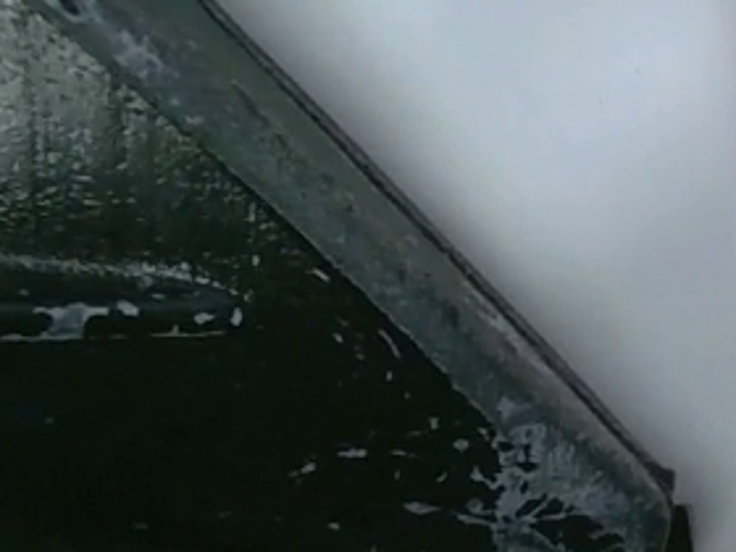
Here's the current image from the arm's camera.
depth at the spot at column 471, row 306: 7 cm
depth at the spot at column 43, row 38: 7 cm
depth at the spot at column 542, row 198: 8 cm
depth at the spot at column 587, row 240: 8 cm
depth at the spot at column 298, row 224: 7 cm
depth at the spot at column 437, row 524: 8 cm
